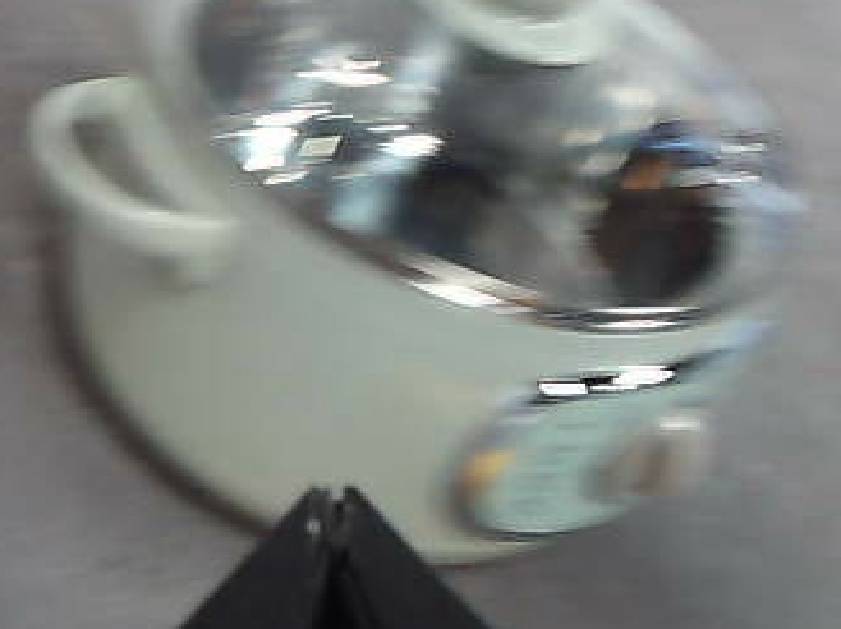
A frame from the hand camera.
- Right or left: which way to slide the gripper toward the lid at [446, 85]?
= right
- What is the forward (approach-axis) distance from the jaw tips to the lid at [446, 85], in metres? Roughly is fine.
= 0.31
